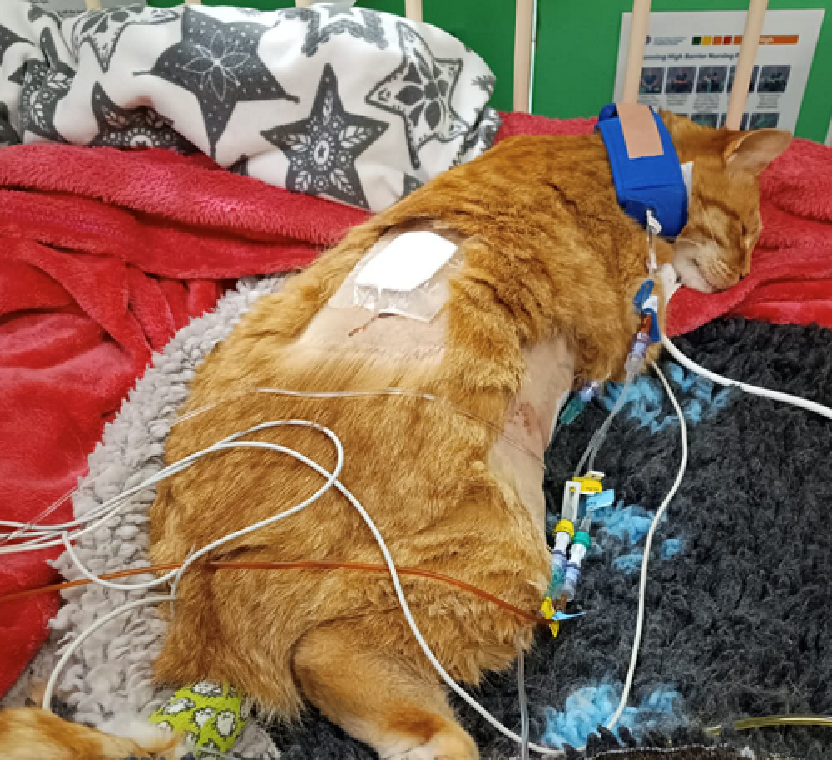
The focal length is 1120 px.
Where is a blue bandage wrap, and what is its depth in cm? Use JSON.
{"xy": [646, 177], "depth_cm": 79.1}
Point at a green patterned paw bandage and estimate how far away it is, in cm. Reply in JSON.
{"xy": [205, 715], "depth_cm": 59.7}
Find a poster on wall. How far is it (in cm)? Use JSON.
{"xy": [713, 65], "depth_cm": 98.9}
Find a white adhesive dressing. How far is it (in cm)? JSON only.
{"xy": [401, 276], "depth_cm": 69.3}
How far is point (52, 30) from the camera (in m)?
0.935
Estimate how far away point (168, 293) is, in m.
0.859
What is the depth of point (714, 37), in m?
0.974
